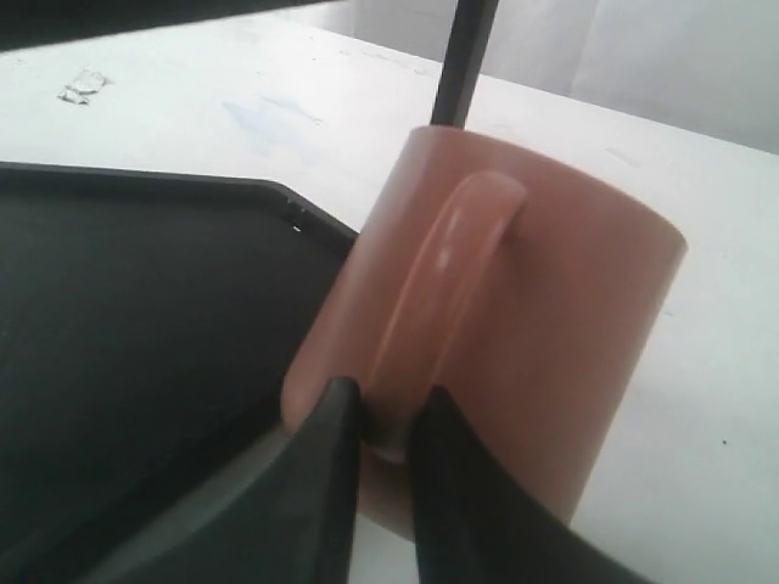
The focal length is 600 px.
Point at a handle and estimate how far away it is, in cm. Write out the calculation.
Location: (482, 209)
Opposite edges: (366, 439), (500, 174)
Apparent size = sqrt((500 - 366)^2 + (439 - 174)^2) = 297 px
Real size: about 5.5 cm
Depth = focal length * real size / apparent size = 600 * 5.5 / 297 = 11.1 cm
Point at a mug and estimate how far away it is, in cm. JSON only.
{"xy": [504, 280], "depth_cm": 11.6}
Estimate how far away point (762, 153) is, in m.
0.551
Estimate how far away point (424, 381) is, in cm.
10.6
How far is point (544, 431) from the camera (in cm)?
12.0
